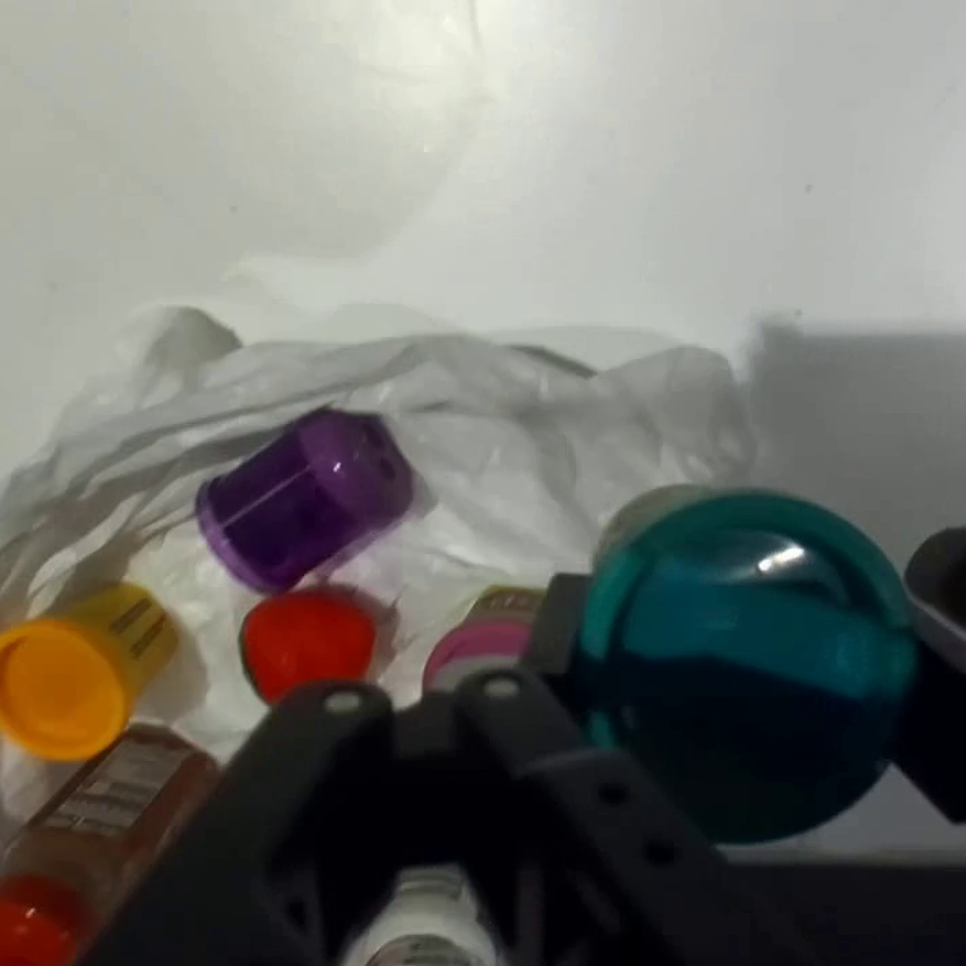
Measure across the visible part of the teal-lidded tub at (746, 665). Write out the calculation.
True span ≈ 5.2 cm
Edge pixels: (614, 542), (885, 769)
Span in pixels = √((885 − 614)² + (769 − 542)²) = 354 px
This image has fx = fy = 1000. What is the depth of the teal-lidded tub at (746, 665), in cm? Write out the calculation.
Distance from the camera = focal length × true span / span in pixels = 1000 × 5.2 / 354 = 14.7 cm
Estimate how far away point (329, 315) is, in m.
0.340
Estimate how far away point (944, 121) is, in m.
0.299
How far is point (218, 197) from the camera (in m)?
0.331
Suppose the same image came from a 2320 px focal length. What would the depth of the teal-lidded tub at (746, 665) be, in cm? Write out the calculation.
Distance from the camera = focal length × true span / span in pixels = 2320 × 5.2 / 354 = 34.1 cm
